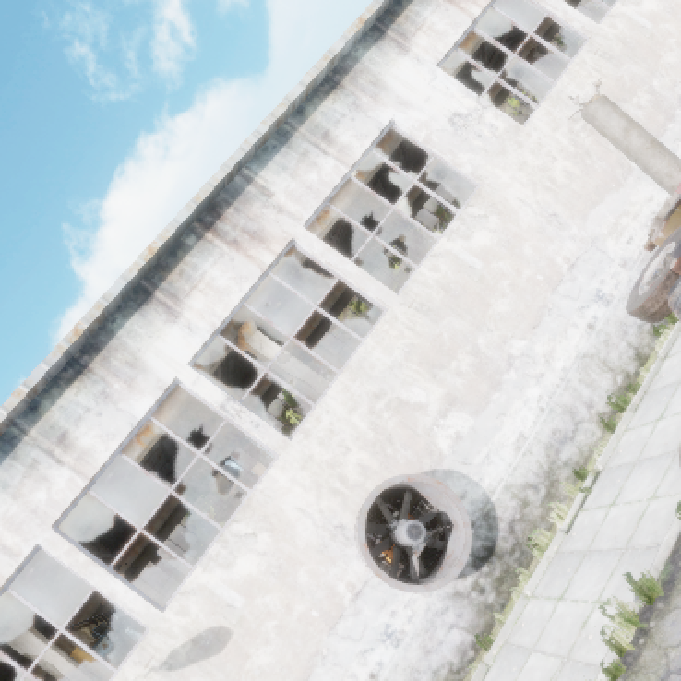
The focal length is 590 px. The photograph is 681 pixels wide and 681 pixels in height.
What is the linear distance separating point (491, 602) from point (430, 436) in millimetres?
3507

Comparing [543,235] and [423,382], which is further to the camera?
[543,235]

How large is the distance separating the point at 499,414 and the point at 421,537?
11.3 ft

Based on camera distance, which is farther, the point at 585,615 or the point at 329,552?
the point at 329,552

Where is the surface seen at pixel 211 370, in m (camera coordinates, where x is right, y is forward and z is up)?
(-3.36, 15.03, -0.81)

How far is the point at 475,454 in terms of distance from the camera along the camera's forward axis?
1241 centimetres

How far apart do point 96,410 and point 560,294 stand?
34.4 feet

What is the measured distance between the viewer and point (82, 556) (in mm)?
10108

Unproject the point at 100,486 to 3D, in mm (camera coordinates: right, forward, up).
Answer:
(-5746, 13313, -3487)

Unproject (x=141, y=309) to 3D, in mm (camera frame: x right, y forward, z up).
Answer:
(-4151, 12149, 603)

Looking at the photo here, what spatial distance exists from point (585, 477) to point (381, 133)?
29.9 ft

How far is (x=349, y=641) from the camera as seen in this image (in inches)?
413

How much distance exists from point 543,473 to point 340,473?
4.35 meters

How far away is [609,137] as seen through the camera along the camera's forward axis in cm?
982

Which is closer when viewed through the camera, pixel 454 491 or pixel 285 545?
pixel 285 545

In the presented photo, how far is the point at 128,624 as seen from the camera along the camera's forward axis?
20.8 m

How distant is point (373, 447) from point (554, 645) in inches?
189

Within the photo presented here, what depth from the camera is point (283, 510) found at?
11180 mm

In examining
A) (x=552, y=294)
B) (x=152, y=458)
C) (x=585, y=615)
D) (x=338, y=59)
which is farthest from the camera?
(x=152, y=458)

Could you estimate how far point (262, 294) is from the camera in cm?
1602

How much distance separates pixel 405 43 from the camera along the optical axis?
16074 millimetres

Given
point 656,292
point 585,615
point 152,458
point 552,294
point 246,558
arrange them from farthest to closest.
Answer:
point 152,458 → point 552,294 → point 246,558 → point 585,615 → point 656,292

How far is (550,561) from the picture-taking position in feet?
36.5
